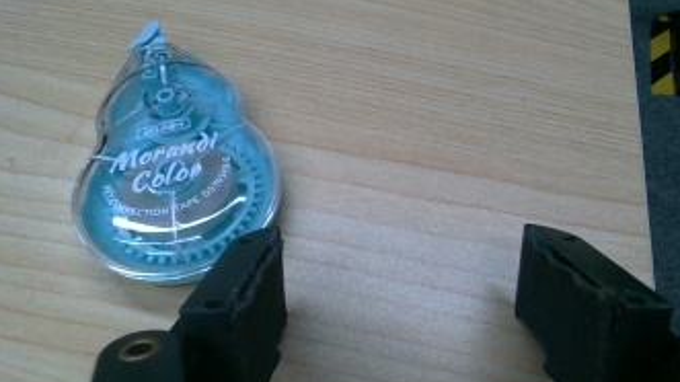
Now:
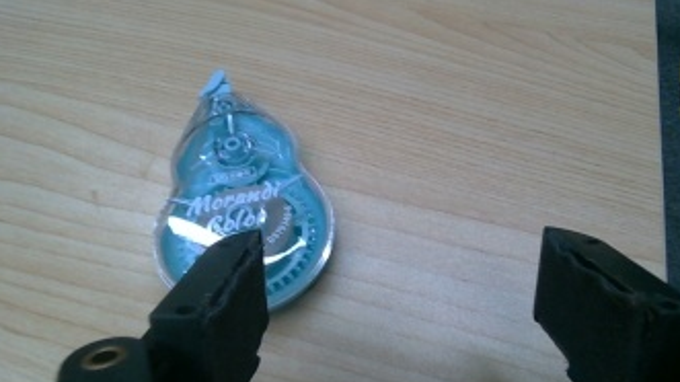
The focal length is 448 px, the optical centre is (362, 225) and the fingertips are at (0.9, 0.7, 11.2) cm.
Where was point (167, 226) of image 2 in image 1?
[89, 188]
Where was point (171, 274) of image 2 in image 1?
[94, 241]
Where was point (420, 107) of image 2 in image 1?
[377, 57]
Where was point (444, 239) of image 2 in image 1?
[406, 191]
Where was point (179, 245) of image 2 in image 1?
[105, 209]
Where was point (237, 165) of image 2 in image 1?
[170, 118]
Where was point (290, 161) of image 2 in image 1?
[233, 113]
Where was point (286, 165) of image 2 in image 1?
[228, 118]
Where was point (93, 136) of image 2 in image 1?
[12, 100]
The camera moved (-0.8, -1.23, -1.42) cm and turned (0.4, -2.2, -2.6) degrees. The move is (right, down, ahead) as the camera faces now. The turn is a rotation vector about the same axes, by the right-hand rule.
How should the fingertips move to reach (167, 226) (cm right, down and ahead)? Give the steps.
Same point in image 1: (89, 188)
Lens distortion: small
Without the rotation = (89, 188) rotated by (-0.4, 2.2, 2.6) degrees = (114, 180)
Shift in x = 114 - 167 = -53 px
Pixels from centre = 114 - 362 = -248 px
Depth = (focal length × move right - pixels from centre × move ahead) / shift = (448 × (-0.8) - (-248) × (-1.42)) / (-53) = (-358.4 - 352.16) / (-53) = -710.56 / (-53) = 13.4 cm
Right of the camera = (x - centre x) × depth / focal length = (167 - 362) × 13.4 / 448 = -5.8 cm
Down from the camera = (y - centre y) × depth / focal length = (226 - 225) × 13.4 / 448 = 0.0 cm
From the fingertips = (right, down, depth) - fingertips = (-5.8, 0.0, 13.4) - (0.9, 0.7, 11.2) = (-6.7, -0.7, 2.2) cm
Is that point where the fingertips would close? no
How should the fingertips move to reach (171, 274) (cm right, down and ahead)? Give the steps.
Same point in image 1: (94, 241)
Lens distortion: small
Without the rotation = (94, 241) rotated by (-0.4, 2.2, 2.6) degrees = (116, 232)
Shift in x = 116 - 171 = -55 px
Pixels from centre = 116 - 362 = -246 px
Depth = (focal length × move right - pixels from centre × move ahead) / shift = (448 × (-0.8) - (-246) × (-1.42)) / (-55) = (-358.4 - 349.32) / (-55) = -707.72 / (-55) = 12.9 cm
Right of the camera = (x - centre x) × depth / focal length = (171 - 362) × 12.9 / 448 = -5.5 cm
Down from the camera = (y - centre y) × depth / focal length = (274 - 225) × 12.9 / 448 = 1.4 cm
From the fingertips = (right, down, depth) - fingertips = (-5.5, 1.4, 12.9) - (0.9, 0.7, 11.2) = (-6.4, 0.7, 1.7) cm
Is that point where the fingertips would close? no
